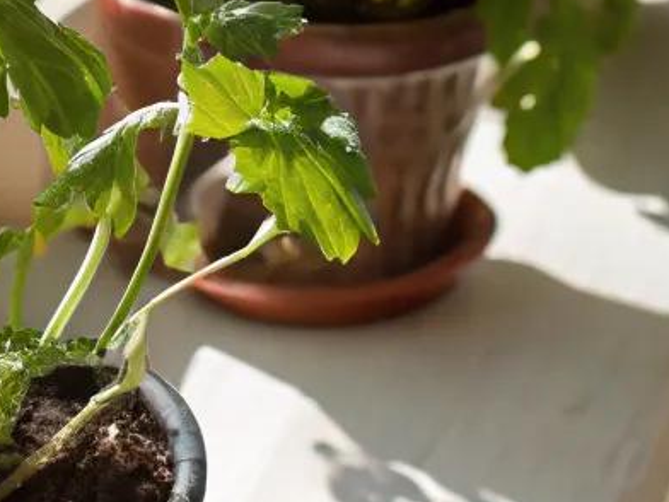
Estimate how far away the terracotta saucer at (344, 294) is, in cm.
101.7
